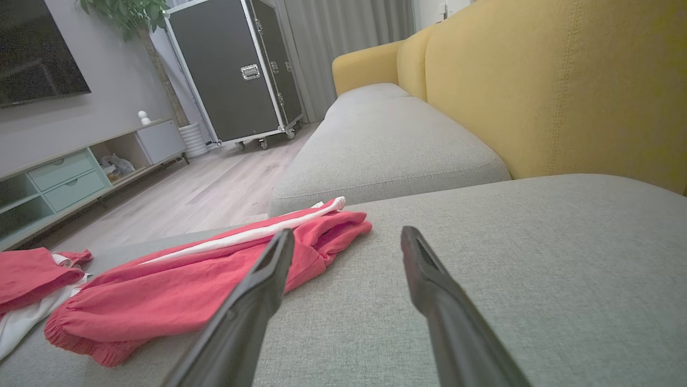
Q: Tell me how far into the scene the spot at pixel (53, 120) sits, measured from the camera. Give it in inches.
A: Maybe 73 in.
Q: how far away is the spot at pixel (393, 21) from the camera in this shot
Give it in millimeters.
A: It's about 2878 mm away.
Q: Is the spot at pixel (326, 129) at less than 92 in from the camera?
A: Yes.
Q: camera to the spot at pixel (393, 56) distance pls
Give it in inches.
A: Roughly 91 in.
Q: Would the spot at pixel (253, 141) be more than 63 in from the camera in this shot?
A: Yes.
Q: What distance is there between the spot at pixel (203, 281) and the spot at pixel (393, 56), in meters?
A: Close to 2.58 m.
